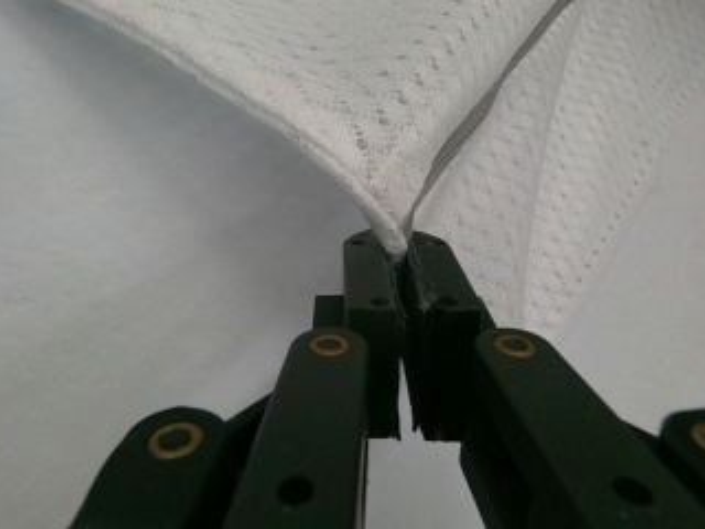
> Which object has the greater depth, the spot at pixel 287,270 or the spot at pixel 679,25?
The spot at pixel 679,25
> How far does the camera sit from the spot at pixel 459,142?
15.4 cm
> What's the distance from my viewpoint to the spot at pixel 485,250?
14.9 cm
